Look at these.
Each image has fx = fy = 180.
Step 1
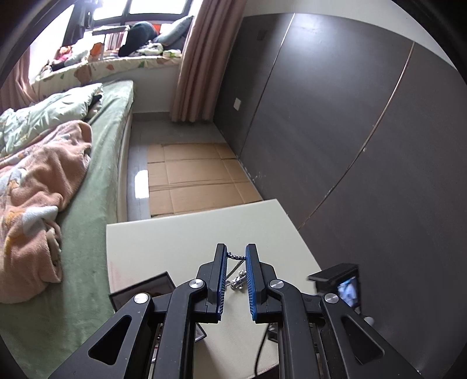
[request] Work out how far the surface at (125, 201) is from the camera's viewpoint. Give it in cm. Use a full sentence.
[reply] The distance from the camera to the surface at (125, 201) comes out to 69.1 centimetres.
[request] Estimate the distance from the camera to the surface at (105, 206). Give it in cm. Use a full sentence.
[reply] The surface at (105, 206) appears at a camera distance of 35.0 centimetres.
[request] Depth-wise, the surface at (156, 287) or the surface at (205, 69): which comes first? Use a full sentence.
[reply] Of the surface at (156, 287) and the surface at (205, 69), nearest the camera position is the surface at (156, 287).
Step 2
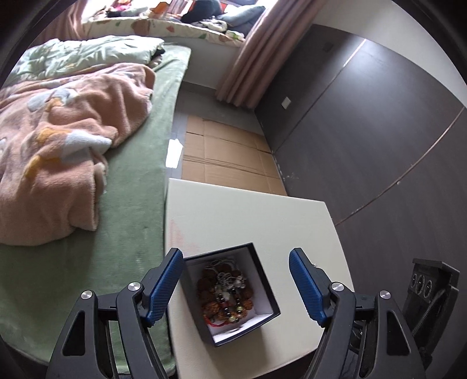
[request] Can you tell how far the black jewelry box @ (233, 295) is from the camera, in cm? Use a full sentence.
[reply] The black jewelry box @ (233, 295) appears at a camera distance of 23.5 centimetres.
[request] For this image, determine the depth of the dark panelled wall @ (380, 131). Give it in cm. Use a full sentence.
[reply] Measured from the camera, the dark panelled wall @ (380, 131) is 58.0 centimetres away.
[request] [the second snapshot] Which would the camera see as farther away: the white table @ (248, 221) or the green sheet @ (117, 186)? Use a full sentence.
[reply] As for the white table @ (248, 221) and the green sheet @ (117, 186), the farther away is the white table.
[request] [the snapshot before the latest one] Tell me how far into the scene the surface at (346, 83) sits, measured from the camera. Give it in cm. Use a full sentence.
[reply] The distance from the camera to the surface at (346, 83) is 50.2 centimetres.
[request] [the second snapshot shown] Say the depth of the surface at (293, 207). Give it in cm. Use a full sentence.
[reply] The estimated depth of the surface at (293, 207) from the camera is 42.5 centimetres.
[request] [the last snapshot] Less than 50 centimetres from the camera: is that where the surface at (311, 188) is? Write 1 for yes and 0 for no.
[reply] 0
